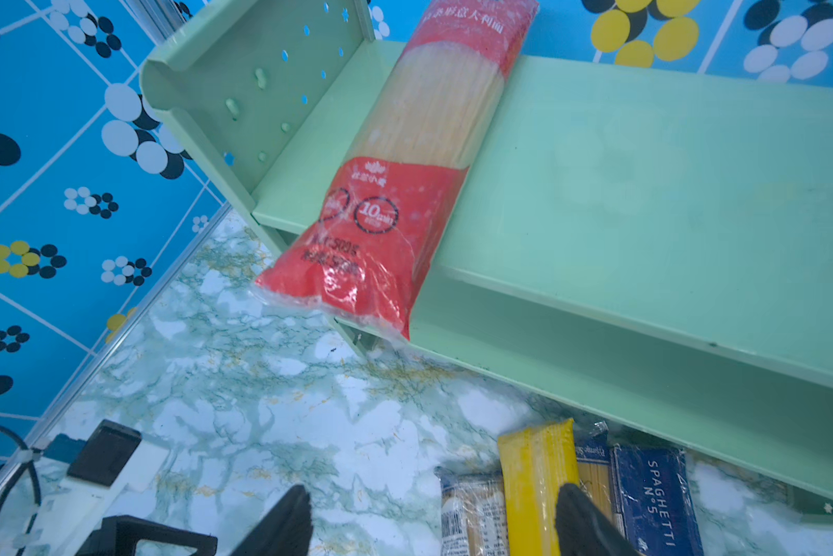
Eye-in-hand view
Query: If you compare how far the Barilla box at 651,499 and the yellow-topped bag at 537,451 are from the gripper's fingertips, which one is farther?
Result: the Barilla box
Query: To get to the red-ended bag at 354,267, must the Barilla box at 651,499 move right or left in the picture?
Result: left
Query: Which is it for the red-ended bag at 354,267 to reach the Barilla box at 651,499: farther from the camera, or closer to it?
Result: farther
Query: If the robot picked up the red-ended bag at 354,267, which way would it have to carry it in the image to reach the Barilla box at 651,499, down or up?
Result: down
